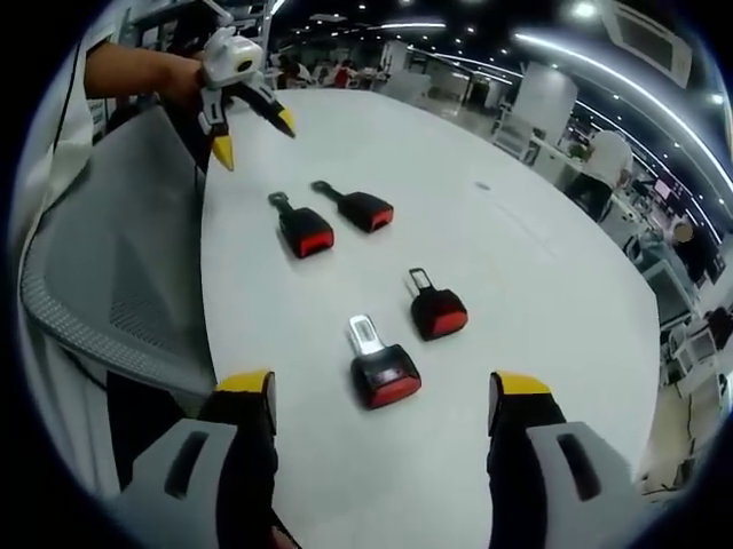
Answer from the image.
Input: Which is at less depth: the spot at pixel (439, 328) or the spot at pixel (514, 93)?
Output: the spot at pixel (439, 328)
Input: Tell me if the spot at pixel (479, 125) is beyond 280 inches from the camera.
Output: nope
Input: Can you tell how far the spot at pixel (553, 307) is from the camera (inches)?
Output: 13.0 inches
Input: I want to know how far the spot at pixel (545, 342) is from the camera. Measure in inches.
Output: 10.8 inches
Input: the spot at pixel (249, 223) further from lens than the spot at pixel (373, 421)
Output: yep
